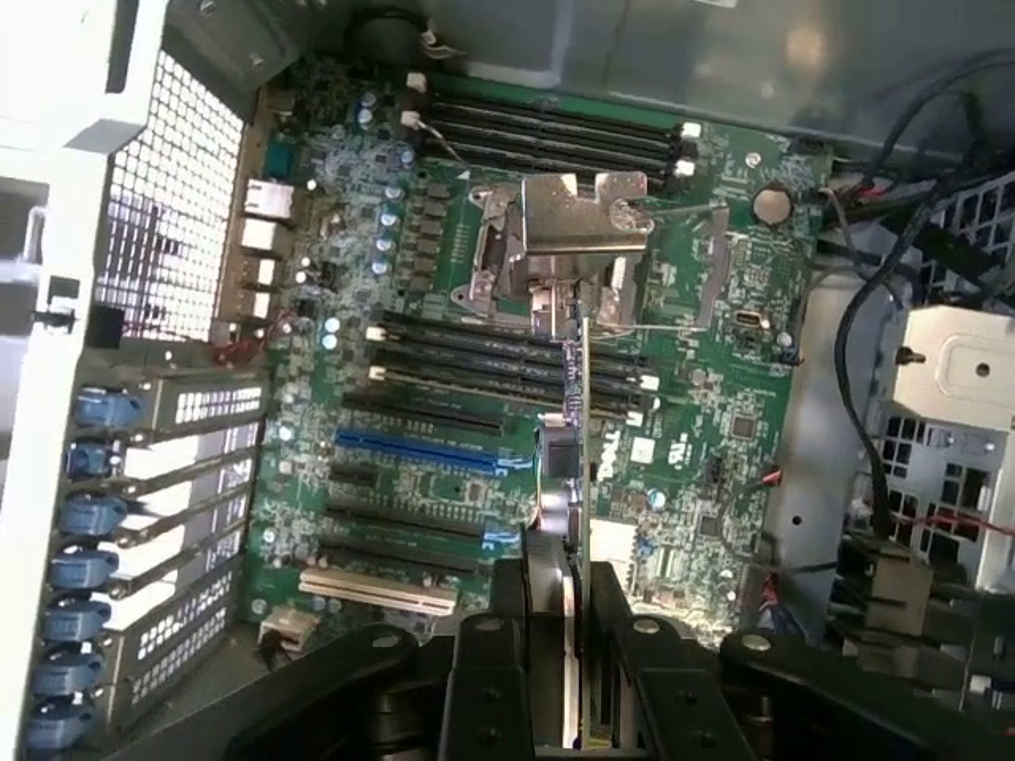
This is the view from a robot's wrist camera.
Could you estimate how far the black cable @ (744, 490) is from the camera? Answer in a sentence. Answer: I'd estimate 344 millimetres.
